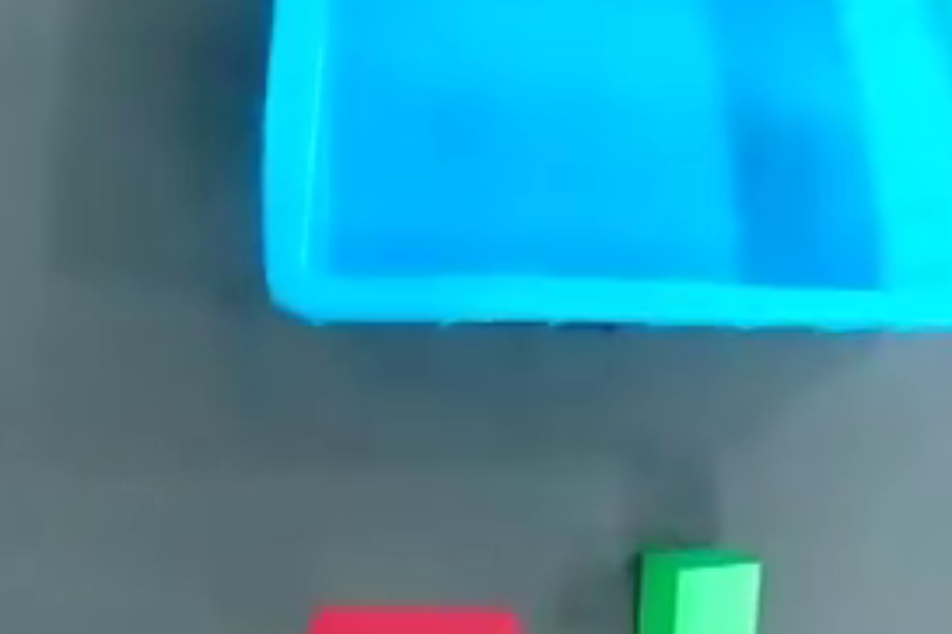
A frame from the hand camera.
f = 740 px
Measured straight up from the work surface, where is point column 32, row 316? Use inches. About 0.0 in.
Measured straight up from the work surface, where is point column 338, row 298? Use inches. About 2.8 in.
